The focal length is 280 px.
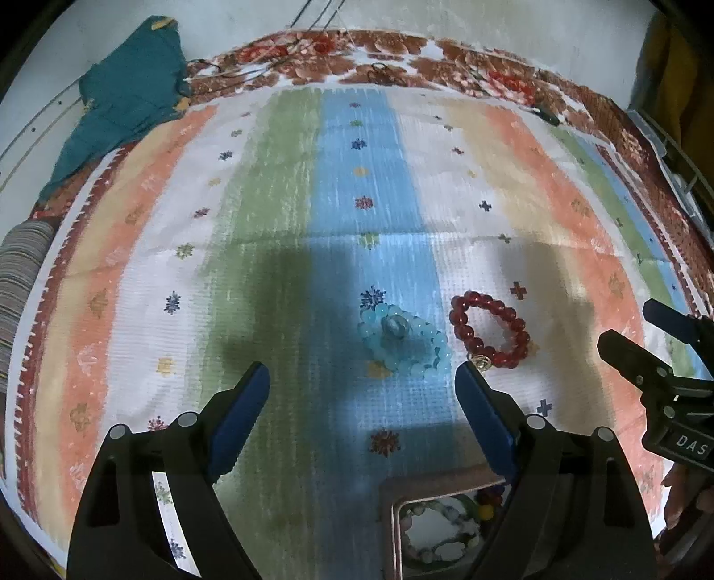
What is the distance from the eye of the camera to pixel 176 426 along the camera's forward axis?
0.063m

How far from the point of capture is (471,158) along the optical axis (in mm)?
330

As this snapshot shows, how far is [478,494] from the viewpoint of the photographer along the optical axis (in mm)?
151

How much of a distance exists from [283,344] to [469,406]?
15.1 centimetres

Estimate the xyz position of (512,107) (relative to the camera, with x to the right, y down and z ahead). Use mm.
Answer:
(355, -440, 460)

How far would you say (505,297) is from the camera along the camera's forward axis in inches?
9.05

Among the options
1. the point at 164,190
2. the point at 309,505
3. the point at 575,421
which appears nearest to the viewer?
the point at 309,505

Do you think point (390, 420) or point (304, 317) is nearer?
point (390, 420)

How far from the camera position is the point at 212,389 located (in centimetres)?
18.2

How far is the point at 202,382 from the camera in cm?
18.3

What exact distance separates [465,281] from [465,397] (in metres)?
0.155

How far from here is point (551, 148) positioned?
39.0 centimetres

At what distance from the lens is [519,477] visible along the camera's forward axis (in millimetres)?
49

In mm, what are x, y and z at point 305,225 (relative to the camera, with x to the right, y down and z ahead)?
(-56, -68, 261)

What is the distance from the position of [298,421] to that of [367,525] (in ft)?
0.308

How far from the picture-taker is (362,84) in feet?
1.462

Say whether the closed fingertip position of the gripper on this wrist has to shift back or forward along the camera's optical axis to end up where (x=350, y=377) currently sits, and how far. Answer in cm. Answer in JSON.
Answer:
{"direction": "forward", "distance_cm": 6.7}

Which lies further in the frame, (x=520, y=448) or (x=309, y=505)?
(x=309, y=505)

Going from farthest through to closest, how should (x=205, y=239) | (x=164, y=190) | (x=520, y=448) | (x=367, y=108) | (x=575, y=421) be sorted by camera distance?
(x=367, y=108) → (x=164, y=190) → (x=205, y=239) → (x=575, y=421) → (x=520, y=448)

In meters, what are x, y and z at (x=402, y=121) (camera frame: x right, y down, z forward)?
(0.063, -0.271, 0.366)

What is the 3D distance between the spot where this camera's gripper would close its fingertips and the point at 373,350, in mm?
78

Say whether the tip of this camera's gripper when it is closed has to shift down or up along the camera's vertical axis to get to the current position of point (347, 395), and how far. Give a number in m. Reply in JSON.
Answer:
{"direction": "down", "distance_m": 0.039}

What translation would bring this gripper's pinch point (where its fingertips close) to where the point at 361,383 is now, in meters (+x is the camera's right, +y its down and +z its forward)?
(0.000, 0.031, 0.065)

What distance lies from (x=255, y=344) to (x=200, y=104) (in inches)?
22.71

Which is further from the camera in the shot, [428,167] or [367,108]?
[367,108]

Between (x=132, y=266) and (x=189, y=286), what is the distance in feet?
0.332
